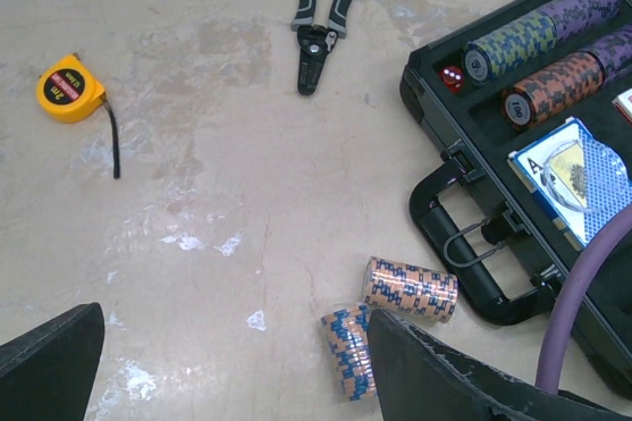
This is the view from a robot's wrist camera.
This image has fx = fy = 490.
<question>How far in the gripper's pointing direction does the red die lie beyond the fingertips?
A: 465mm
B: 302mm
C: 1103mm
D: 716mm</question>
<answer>B</answer>
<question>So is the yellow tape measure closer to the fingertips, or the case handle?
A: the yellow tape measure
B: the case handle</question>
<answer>B</answer>
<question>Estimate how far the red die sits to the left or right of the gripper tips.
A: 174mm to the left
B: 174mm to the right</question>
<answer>B</answer>
